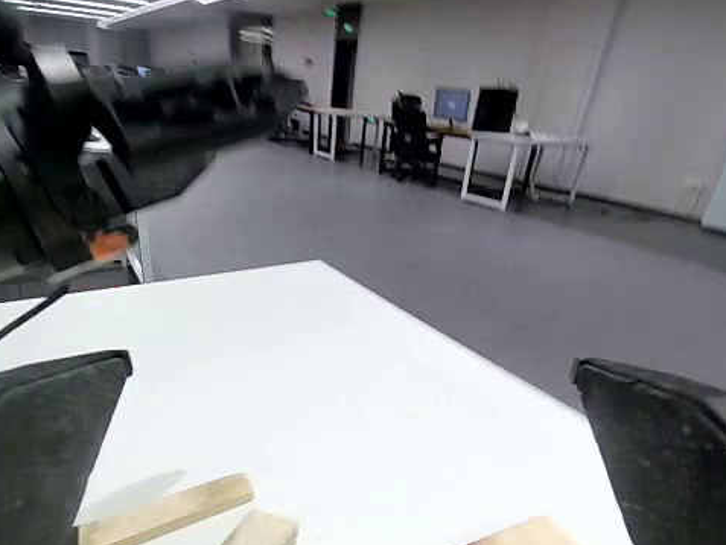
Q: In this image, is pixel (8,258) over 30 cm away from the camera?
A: no
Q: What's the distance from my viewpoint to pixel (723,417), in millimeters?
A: Roughly 61 mm.
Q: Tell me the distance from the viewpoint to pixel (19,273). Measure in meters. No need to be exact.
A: The camera is 0.17 m from pixel (19,273).
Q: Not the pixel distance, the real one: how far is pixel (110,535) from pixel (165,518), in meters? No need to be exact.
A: Around 0.03 m, point to point.
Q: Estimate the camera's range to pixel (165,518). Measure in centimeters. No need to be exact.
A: Around 30 cm.
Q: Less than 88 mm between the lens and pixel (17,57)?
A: no
